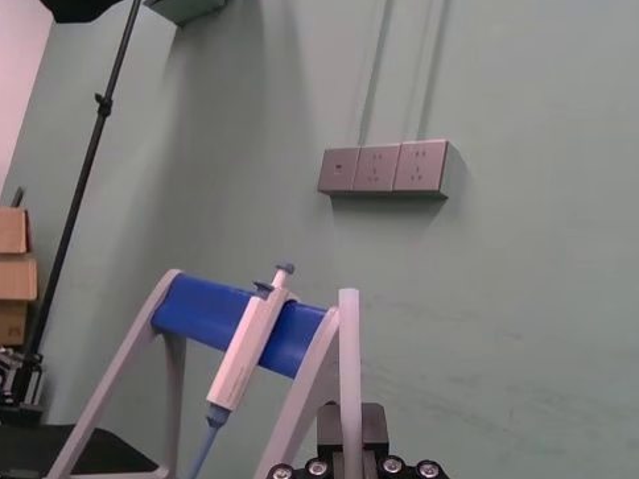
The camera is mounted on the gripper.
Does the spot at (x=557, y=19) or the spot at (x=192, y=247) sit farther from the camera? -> The spot at (x=192, y=247) is the more distant one.
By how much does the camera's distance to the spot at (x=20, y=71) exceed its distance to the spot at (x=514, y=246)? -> Something like 1686 mm.
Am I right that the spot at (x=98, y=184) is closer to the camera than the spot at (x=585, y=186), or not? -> nope
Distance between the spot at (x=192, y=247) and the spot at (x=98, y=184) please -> The distance is about 657 mm.
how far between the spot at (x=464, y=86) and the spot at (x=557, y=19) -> approx 168 mm
